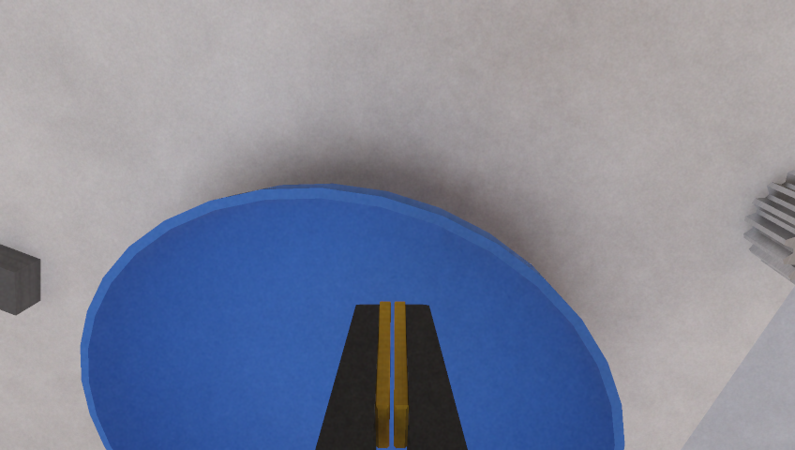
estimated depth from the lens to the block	8.0 inches
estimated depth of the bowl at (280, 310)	7.8 inches
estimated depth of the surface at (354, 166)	6.8 inches
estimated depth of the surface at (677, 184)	6.2 inches
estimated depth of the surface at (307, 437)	8.7 inches
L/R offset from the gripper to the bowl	left by 2.1 inches
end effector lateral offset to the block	left by 7.1 inches
